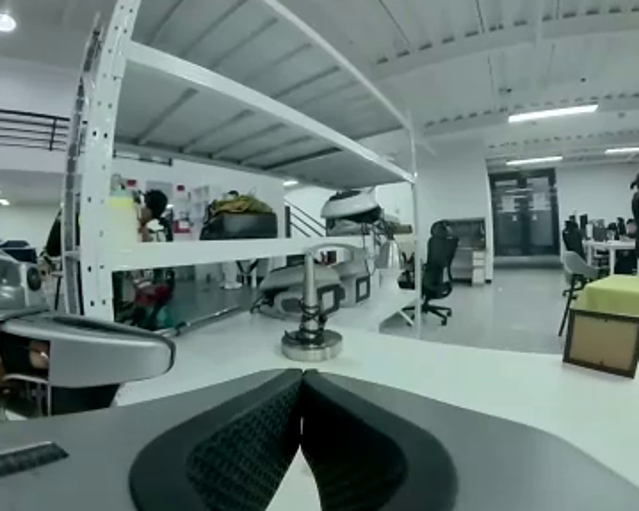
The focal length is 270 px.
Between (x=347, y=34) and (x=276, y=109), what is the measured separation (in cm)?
212.3

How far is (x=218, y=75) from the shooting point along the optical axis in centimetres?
55.4

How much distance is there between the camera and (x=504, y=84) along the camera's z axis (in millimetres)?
2666

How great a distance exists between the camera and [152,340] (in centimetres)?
15.3

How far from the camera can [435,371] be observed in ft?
1.606

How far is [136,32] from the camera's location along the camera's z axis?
2.319 feet

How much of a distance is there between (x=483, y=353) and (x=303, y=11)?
8.486 feet

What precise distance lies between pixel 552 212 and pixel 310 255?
5474 millimetres

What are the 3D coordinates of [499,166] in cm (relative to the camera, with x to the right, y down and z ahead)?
(337.7, -160.7, 435.6)

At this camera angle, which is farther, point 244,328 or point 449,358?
point 244,328

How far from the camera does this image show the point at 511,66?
228.5cm

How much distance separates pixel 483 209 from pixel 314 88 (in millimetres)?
4096

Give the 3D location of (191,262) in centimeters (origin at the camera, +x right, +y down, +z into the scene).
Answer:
(-26.7, 1.8, 52.8)

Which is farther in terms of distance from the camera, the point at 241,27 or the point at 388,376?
the point at 241,27

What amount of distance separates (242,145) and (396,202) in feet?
12.829

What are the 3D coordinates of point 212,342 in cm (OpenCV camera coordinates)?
(-37.9, 31.7, 90.4)

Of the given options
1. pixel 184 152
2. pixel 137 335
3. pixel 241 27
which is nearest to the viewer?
pixel 137 335

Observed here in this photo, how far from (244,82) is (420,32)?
196.7cm

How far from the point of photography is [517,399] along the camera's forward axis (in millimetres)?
354

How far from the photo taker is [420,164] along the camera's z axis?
467.7 cm

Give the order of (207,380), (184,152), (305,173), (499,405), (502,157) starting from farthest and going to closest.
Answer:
1. (502,157)
2. (305,173)
3. (184,152)
4. (207,380)
5. (499,405)

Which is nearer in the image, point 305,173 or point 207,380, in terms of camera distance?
point 207,380

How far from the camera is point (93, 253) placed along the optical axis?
371mm
